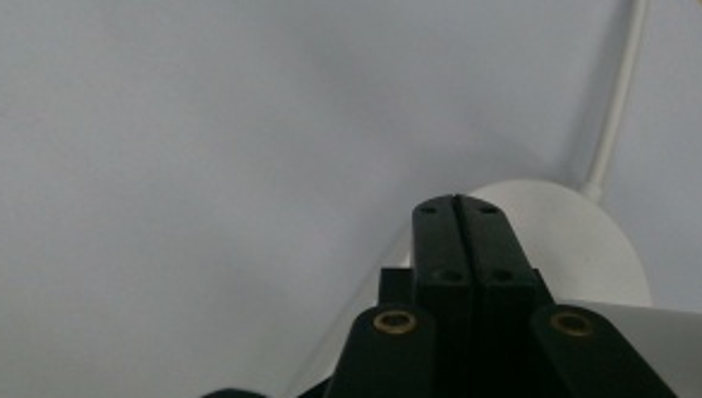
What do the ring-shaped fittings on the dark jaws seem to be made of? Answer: They seem to be made of a brass-coloured metal.
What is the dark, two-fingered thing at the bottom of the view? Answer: It is the robot's or hand-held device's gripper.
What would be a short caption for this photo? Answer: Closed gripper above a pale surface
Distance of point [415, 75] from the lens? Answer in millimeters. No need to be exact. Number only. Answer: 205
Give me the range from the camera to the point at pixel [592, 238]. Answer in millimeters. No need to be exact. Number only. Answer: 186
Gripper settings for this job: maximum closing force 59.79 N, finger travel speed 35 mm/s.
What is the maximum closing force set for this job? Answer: The maximum closing force is set to 59.79 N.
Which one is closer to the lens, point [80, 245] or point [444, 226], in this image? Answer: point [444, 226]
